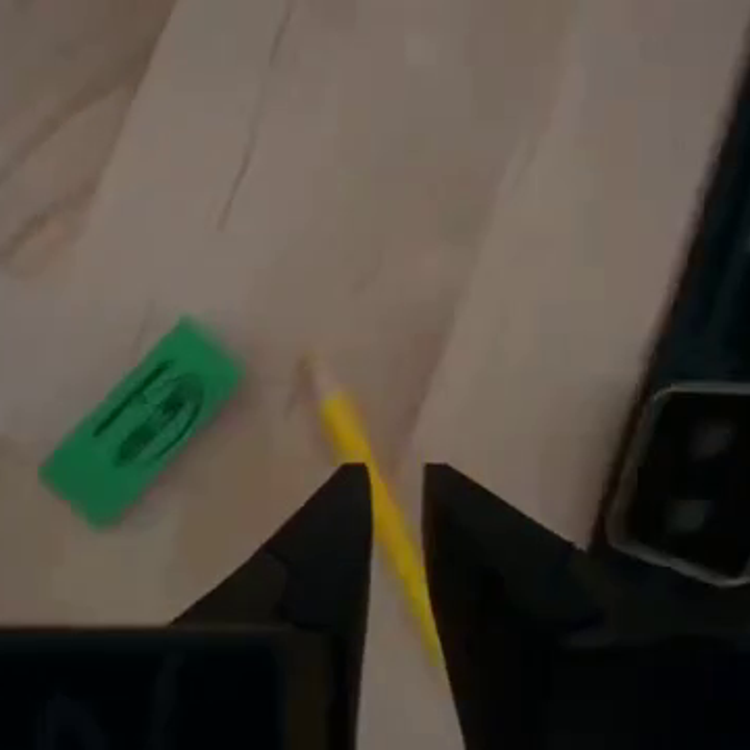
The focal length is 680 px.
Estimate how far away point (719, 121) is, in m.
0.195
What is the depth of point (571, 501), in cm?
18.4
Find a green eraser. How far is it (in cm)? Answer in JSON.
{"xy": [144, 417], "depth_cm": 15.5}
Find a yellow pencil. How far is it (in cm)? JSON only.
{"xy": [394, 540], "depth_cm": 17.3}
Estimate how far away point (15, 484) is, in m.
0.154
